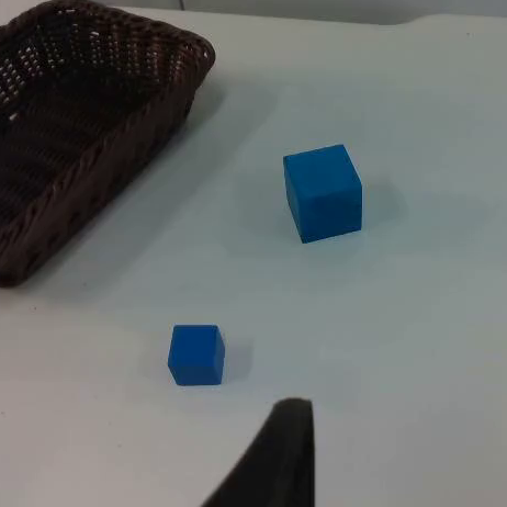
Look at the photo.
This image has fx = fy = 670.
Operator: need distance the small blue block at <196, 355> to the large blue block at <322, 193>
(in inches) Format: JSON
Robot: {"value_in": 5.8}
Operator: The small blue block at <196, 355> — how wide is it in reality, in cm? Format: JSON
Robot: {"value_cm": 3.7}
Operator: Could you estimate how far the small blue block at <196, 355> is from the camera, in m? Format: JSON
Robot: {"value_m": 0.424}
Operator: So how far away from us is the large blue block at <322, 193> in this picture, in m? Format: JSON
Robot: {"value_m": 0.485}
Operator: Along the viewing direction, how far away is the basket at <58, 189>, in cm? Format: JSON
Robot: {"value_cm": 46.7}
